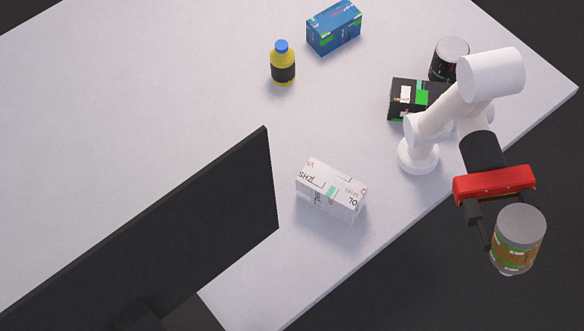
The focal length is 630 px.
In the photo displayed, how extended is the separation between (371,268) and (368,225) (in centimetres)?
77.7

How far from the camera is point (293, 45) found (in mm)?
1525

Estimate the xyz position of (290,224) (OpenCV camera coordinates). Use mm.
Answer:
(-4, 123, 1312)

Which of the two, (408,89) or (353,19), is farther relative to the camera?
(353,19)

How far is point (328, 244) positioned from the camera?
128.9 cm

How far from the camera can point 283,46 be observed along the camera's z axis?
1373mm

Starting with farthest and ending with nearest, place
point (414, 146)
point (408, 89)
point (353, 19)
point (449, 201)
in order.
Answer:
point (449, 201) → point (353, 19) → point (408, 89) → point (414, 146)

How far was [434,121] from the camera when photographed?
1128 mm

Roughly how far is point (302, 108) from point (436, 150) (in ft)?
1.04

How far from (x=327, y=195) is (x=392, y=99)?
0.27 m

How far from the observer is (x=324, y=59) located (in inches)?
59.18

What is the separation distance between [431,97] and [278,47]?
1.142 feet

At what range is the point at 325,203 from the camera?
1.28 m

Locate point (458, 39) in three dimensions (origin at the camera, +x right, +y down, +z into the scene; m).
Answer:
(0.366, -0.278, 1.383)

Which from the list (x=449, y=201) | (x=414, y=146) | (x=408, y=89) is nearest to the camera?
(x=414, y=146)

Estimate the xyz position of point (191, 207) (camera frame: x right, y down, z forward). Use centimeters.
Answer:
(-13.8, 5.8, 85.9)

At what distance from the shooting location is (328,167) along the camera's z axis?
1.28 meters

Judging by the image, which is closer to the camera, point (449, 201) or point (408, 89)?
point (408, 89)

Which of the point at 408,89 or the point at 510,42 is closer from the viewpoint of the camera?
the point at 408,89

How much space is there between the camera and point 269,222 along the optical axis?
3.638ft

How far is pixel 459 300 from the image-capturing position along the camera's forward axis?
1991mm

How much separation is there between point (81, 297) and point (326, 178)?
0.58 m

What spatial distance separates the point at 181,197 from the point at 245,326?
0.48 m
